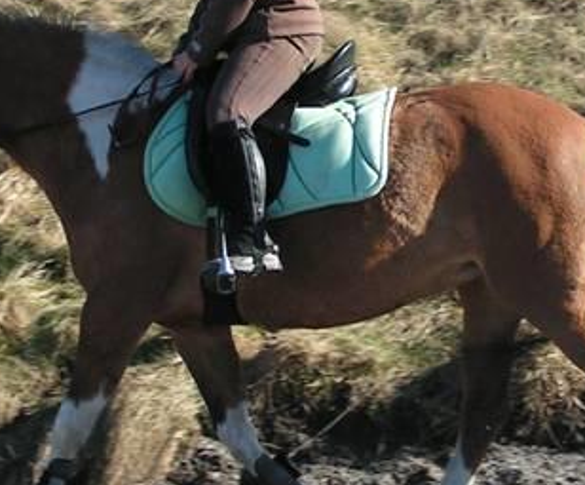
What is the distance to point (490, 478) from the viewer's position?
8250mm

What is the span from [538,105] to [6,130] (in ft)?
7.60

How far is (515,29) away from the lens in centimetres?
1123

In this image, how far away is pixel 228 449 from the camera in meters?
7.67

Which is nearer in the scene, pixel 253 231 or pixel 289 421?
pixel 253 231

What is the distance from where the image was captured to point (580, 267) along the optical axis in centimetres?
713

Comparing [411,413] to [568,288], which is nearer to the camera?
[568,288]

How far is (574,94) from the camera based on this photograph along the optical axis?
10689 millimetres

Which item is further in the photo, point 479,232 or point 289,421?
point 289,421

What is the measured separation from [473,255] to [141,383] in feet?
6.76

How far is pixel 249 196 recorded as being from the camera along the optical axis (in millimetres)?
6913

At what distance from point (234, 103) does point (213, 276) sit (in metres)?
0.69

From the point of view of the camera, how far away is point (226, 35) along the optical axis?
704cm

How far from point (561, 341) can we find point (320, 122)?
4.38 feet

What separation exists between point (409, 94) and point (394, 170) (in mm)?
433

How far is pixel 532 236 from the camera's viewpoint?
7.11 m

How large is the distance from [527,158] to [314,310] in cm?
110

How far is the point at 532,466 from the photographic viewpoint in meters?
8.30

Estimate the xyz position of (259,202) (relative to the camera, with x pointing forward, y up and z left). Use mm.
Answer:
(6934, 159, 132)

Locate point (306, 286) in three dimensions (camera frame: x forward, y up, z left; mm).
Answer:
(7339, -182, -60)

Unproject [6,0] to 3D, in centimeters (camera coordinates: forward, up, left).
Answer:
(1112, 155, 184)
